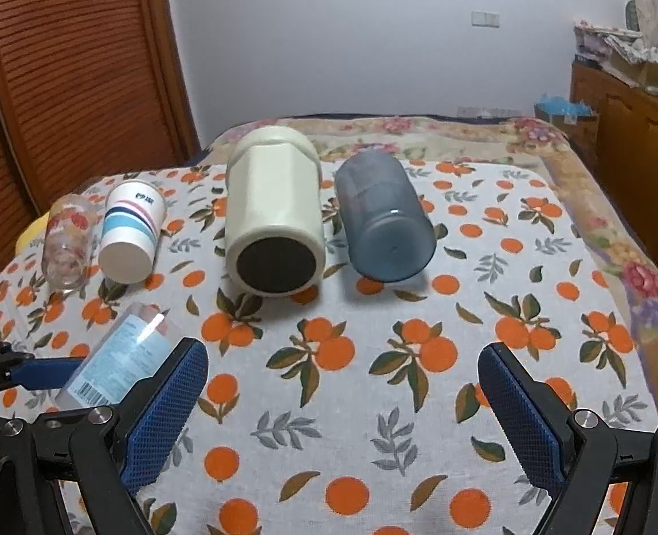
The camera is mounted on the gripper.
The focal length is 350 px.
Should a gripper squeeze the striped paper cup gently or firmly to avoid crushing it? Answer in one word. Gently
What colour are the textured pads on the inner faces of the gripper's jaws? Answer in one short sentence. The textured pads are dark blue.
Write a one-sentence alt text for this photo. An open gripper reaches over a fruit-patterned cloth with several cups and containers lying on it in a bedroom.
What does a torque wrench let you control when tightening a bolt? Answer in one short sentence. It lets you control how much turning force is applied to the bolt.
nearer the camera? the orange-print tablecloth at (x=353, y=380) or point (x=165, y=262) orange-print tablecloth at (x=353, y=380)
